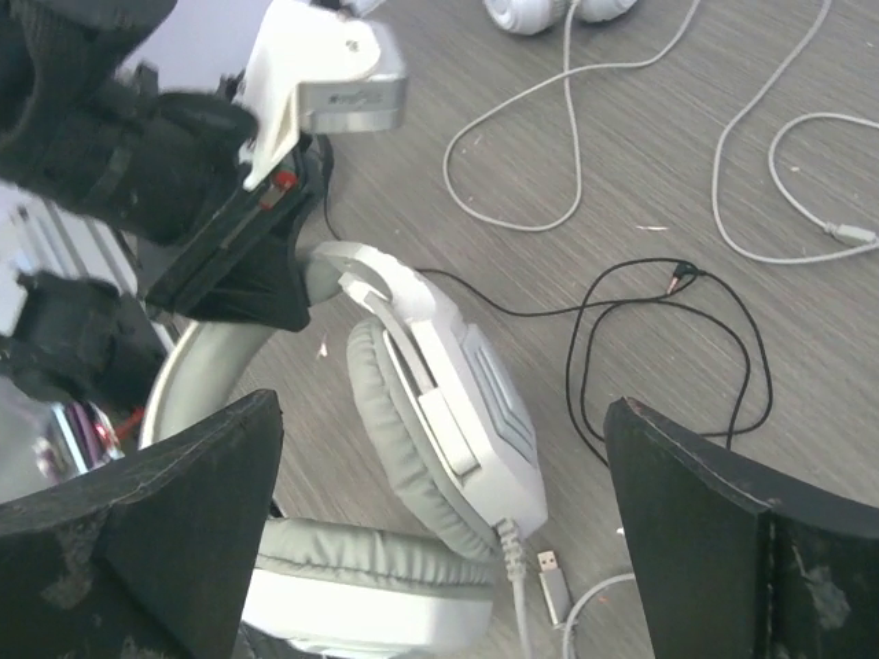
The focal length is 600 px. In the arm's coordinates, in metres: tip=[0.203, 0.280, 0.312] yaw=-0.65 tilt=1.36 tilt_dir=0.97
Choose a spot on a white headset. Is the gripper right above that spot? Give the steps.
White headset: at (372, 593)
Going straight down, the gripper lands at: (491, 477)
Gap right in the image ≈ -0.055 m
Gap up in the image ≈ -0.035 m
Image right, in the arm's axes = (cos(yaw), sin(yaw)) = (cos(-0.65), sin(-0.65)) = (0.796, -0.605)
Image up, in the arm's axes = (-sin(yaw), cos(yaw)) = (0.605, 0.796)
Move = gap right · image right + gap up · image up = -0.055 · (0.796, -0.605) + (-0.035) · (0.605, 0.796) = (-0.065, 0.005) m
Goal = tip + move = (0.203, 0.280) + (-0.065, 0.005) = (0.138, 0.285) m
Distance to move = √((-0.065)² + 0.005²) = 0.065 m
Lined up (within 0.02 m)? 0.065 ≥ 0.02, so no
